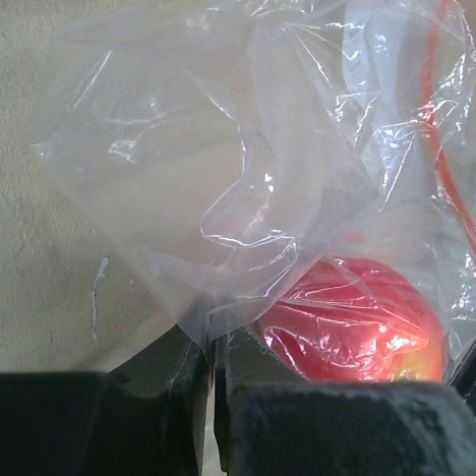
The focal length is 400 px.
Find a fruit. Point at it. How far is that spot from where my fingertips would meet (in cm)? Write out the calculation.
Where the fingertips would meet: at (214, 302), depth ≈ 14.8 cm
Fruit: at (354, 322), depth ≈ 15.2 cm
Ahead = object depth - fingertip depth = 15.2 - 14.8 = 0.4 cm
Right of the fingertips ≈ 5.4 cm
Down from the fingertips ≈ 0.9 cm
Straight-line distance = √(ahead² + right² + down²) = √(0.4² + 5.4² + 0.9²) = 5.5 cm
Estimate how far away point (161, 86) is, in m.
0.157
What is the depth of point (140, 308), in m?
0.157
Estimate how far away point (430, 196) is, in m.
0.304
